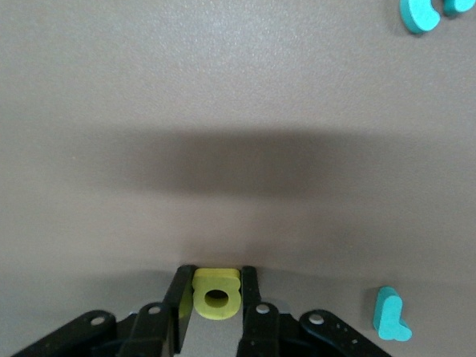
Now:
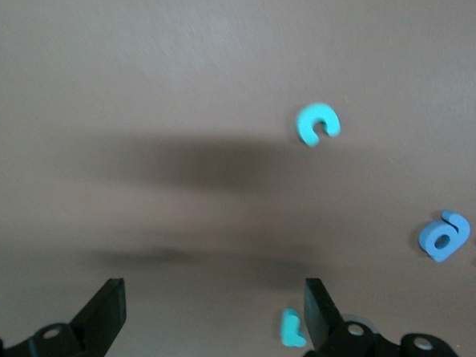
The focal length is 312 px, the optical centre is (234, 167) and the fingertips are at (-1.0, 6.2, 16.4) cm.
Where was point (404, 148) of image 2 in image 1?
out of view
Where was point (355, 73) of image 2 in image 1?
out of view
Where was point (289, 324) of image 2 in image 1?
[386, 310]
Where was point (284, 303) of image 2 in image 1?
[379, 280]
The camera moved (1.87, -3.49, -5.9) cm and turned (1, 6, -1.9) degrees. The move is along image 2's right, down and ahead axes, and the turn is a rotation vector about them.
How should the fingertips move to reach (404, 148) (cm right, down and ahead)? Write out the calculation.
Same point in image 1: out of view, so can't triangulate
Depth by eye: about 20.0 cm
Right of the camera = (x - centre x) * depth / focal length = (404 - 234) * 20.0 / 312 = 10.9 cm
Down from the camera = (y - centre y) * depth / focal length = (148 - 167) * 20.0 / 312 = -1.2 cm
From the fingertips = (right, down, depth) - fingertips = (10.9, -1.2, 20.0) - (-1.0, 6.2, 16.4) = (11.9, -7.4, 3.6) cm
If I closed now, would that point be between the fingertips? no
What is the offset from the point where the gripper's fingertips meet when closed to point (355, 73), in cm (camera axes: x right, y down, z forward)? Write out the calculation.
Same point in image 1: out of view, so can't triangulate
Depth by eye: about 18.8 cm
Right of the camera = (x - centre x) * depth / focal length = (355 - 234) * 18.8 / 312 = 7.3 cm
Down from the camera = (y - centre y) * depth / focal length = (73 - 167) * 18.8 / 312 = -5.7 cm
From the fingertips = (right, down, depth) - fingertips = (7.3, -5.7, 18.8) - (-1.0, 6.2, 16.4) = (8.3, -11.9, 2.4) cm
If I closed now, would that point be between the fingertips? no
